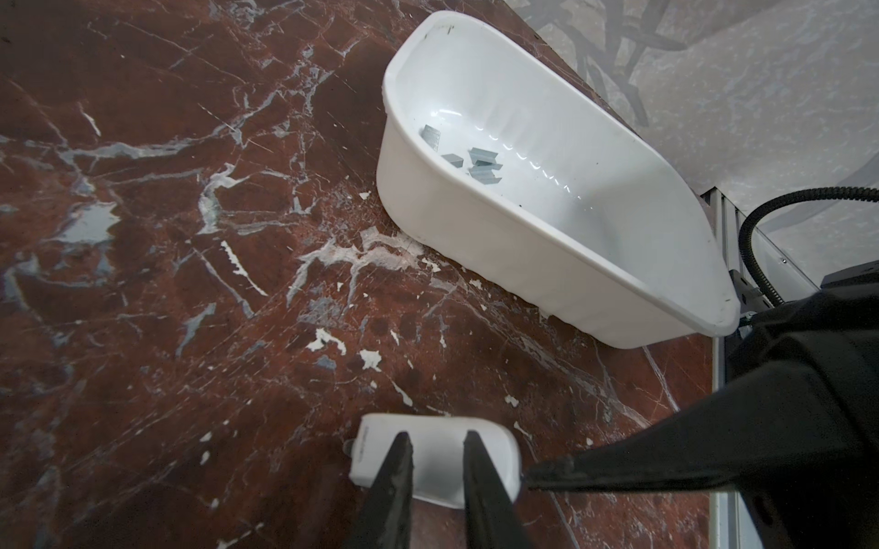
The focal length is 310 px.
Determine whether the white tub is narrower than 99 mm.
No.
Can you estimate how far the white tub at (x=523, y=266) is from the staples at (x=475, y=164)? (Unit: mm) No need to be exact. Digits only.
110
